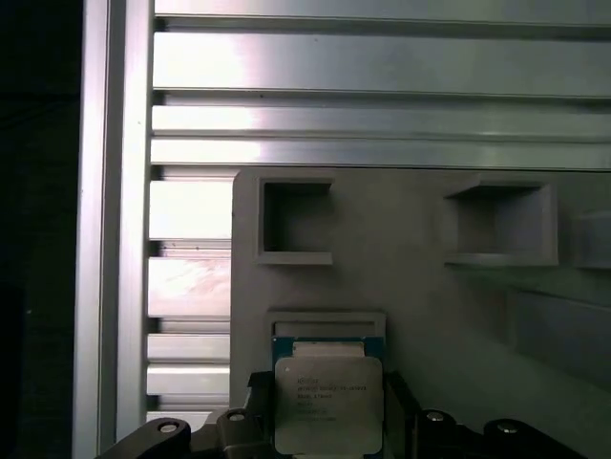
Guess how far the grey plastic fixture at (410, 277) is from the lens. Use mm. Answer in JSON.
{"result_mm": 193}

Guess how far pixel (221, 38) is from the lens. Use mm. Answer in JSON.
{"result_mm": 201}

Guess how far the cpu at (327, 407) is from the lens. Use mm. Answer in JSON.
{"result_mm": 145}

Guess how far pixel (368, 271) is from the lens. Use mm. Answer in JSON.
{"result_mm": 192}

Guess how far pixel (378, 251) is from the lens. Use mm. Answer in JSON.
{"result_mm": 193}

Guess how far pixel (398, 276) is from the lens. Use mm. Answer in JSON.
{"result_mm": 193}

the depth at pixel (92, 91), in mm? Answer in JSON.
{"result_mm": 198}

